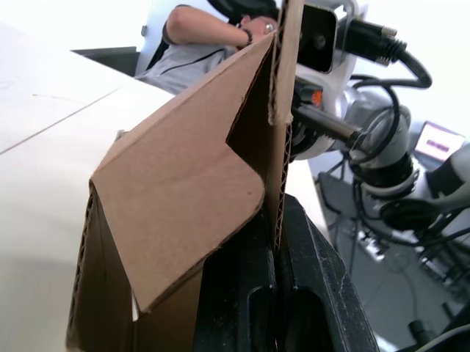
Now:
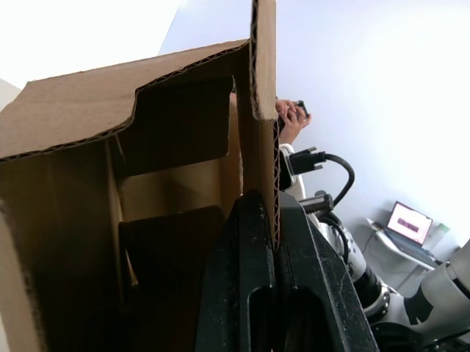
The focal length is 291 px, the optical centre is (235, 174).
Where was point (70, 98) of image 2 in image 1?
moved
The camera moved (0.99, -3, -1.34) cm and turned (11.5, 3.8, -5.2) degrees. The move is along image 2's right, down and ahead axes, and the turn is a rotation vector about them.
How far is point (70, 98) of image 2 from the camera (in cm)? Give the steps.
Match in image 1: it moved, so can't triangulate
Depth ≈ 7.4 cm
